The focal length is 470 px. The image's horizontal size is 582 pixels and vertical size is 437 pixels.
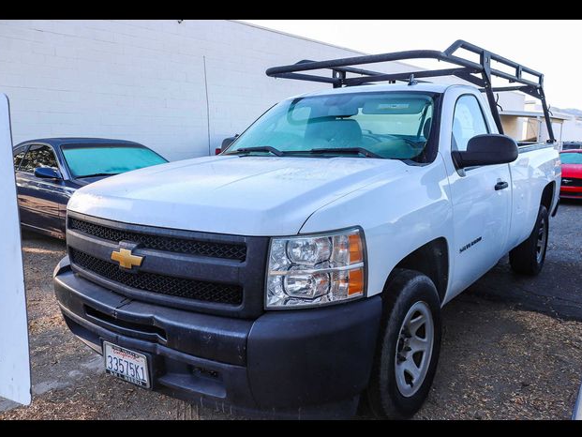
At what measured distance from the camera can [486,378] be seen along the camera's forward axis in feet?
9.94

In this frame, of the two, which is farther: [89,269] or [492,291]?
[492,291]

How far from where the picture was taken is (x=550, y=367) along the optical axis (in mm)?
3187

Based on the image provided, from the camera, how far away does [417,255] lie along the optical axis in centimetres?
267

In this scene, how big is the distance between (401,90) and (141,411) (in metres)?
2.71

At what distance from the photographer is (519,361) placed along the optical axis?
325 cm

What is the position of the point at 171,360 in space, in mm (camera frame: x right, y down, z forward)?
(-528, 630, 2095)

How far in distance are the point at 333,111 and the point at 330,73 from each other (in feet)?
46.1

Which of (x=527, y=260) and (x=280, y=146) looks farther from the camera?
(x=527, y=260)

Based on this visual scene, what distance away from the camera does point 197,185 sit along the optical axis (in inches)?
94.9

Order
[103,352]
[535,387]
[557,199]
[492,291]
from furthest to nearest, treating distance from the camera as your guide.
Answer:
[557,199] → [492,291] → [535,387] → [103,352]

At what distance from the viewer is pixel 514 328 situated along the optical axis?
12.5 ft

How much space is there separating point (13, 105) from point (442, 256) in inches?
357

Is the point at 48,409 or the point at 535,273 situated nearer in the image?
the point at 48,409

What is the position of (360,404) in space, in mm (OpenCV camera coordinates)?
(337, 906, 2298)

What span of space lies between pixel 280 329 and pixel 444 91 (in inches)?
87.9

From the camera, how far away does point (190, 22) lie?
39.2 feet

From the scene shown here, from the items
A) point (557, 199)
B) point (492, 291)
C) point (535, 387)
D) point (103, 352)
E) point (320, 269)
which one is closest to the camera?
point (320, 269)

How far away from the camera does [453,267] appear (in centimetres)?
293

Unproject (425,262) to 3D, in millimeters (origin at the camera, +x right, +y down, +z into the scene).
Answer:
(784, 255, 2765)

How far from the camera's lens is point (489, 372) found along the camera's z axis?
310 centimetres

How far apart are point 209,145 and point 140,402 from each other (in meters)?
10.6

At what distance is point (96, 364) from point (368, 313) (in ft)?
7.17
